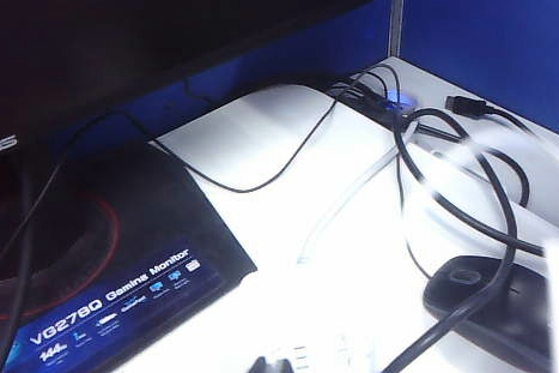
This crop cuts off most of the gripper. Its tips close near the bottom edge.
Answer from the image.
**Question:** how far the monitor stand at (87, 251) from gripper fingers
Report lengths in cm. Format: JSON
**Answer:** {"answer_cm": 34.1}

**Question:** how far the blue sticker at (113, 312) from gripper fingers
Report lengths in cm. Format: JSON
**Answer:** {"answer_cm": 30.0}

